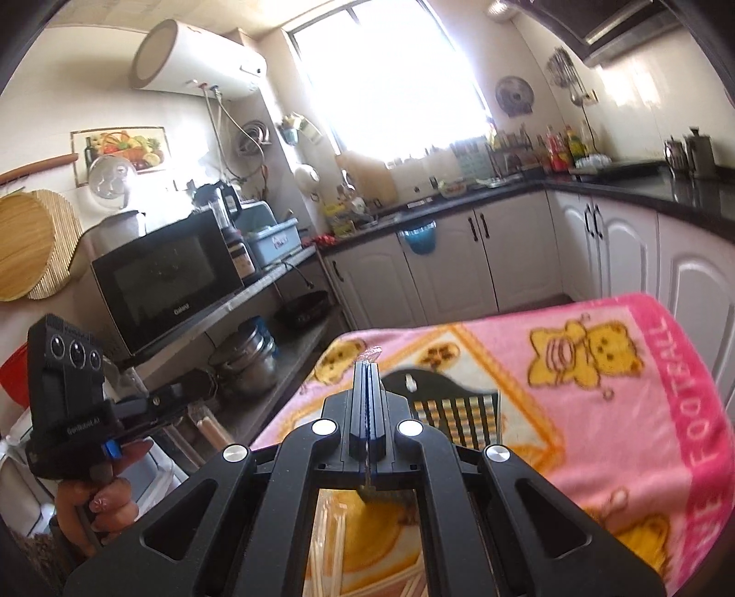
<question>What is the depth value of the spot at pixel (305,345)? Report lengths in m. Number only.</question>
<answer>1.21</answer>
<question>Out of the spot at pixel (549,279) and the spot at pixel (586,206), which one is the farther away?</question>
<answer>spot at pixel (549,279)</answer>
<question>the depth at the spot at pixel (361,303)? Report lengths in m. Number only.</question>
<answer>1.60</answer>
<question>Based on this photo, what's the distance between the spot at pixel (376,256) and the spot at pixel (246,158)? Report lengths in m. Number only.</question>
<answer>1.07</answer>
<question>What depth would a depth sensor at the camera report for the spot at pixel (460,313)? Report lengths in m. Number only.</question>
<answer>1.50</answer>
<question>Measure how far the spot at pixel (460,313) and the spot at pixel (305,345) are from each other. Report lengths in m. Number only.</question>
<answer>0.85</answer>
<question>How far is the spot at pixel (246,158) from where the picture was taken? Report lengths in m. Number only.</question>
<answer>1.53</answer>
